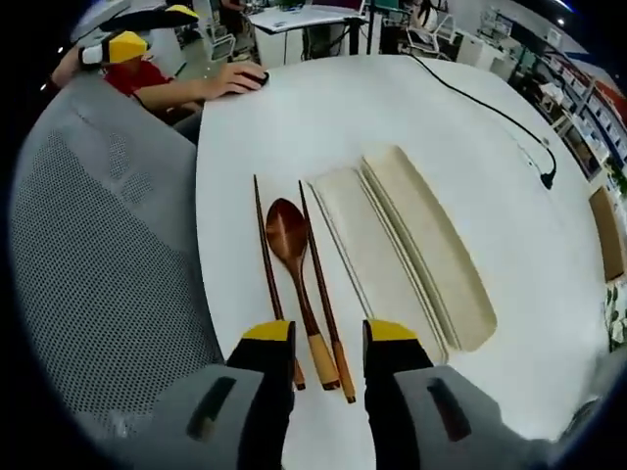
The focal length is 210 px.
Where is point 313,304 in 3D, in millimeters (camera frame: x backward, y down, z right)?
(-178, 67, -10)

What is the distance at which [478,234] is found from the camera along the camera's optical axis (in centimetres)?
19.9

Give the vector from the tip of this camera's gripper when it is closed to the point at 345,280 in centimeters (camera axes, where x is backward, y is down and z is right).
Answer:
(-5.8, -0.9, 0.9)

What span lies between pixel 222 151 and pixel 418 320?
32.8 centimetres

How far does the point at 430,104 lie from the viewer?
1.021 feet

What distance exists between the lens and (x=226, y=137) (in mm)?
281

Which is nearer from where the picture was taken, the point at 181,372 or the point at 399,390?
the point at 399,390

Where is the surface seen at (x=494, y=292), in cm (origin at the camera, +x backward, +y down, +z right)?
(-16.9, 7.1, 19.4)

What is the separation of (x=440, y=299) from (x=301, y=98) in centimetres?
36.8

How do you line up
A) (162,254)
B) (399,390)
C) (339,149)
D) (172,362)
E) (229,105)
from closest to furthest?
(399,390) < (172,362) < (162,254) < (339,149) < (229,105)

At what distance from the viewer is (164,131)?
221 mm

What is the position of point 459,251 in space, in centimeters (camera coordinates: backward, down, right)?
(-17.2, 2.1, 13.4)

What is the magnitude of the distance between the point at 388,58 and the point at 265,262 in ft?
2.06

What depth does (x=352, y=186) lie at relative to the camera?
0.23 metres

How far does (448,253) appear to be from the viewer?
0.584 feet

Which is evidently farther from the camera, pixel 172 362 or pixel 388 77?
pixel 388 77

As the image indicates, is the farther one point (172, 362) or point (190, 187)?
point (190, 187)

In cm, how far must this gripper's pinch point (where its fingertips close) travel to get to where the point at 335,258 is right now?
7.4

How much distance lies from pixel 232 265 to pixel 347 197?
0.462 feet

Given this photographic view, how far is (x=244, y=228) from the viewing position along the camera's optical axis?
0.21 m

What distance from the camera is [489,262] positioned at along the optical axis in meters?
0.18

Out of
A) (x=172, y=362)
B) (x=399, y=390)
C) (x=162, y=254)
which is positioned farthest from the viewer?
(x=162, y=254)

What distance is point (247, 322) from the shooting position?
0.17 m

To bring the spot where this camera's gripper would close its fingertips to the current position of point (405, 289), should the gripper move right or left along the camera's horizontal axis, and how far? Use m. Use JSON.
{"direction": "right", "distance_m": 0.065}

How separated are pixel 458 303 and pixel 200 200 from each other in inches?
12.33

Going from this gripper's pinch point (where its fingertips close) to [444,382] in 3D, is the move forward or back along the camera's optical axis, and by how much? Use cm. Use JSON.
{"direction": "back", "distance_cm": 8.2}

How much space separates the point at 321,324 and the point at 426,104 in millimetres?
406
